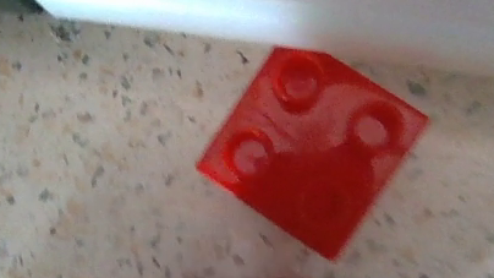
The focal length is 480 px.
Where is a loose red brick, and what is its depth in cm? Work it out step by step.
Location: (313, 145)
Opposite edges: (264, 215), (359, 74)
Span in the image = √((359 − 264)² + (215 − 74)²) = 170 px
Physical span ≈ 3.1 cm
Distance from the camera = focal length × physical span / span in the image = 480 × 3.1 / 170 = 8.8 cm
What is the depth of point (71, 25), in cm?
11.3
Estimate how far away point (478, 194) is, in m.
0.10
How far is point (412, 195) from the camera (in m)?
0.10
